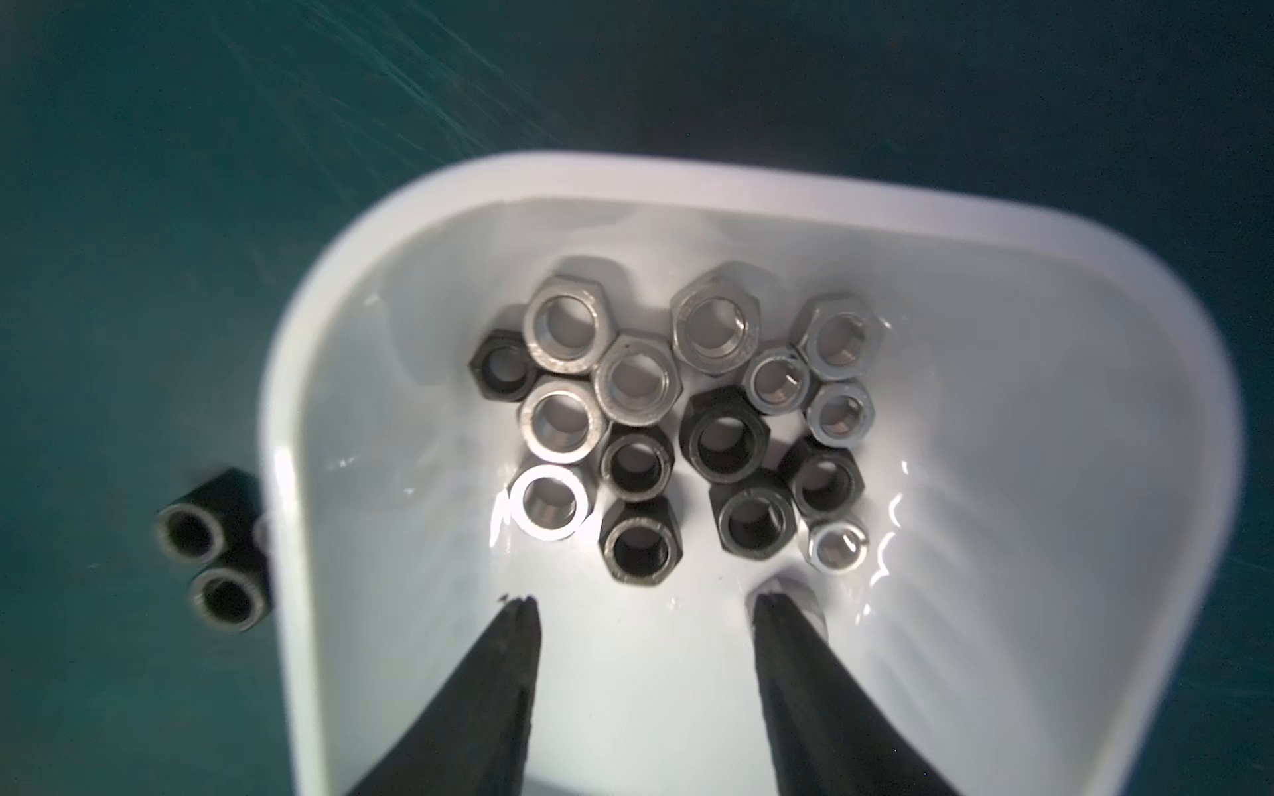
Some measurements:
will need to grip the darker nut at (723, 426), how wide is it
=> 23 millimeters wide.
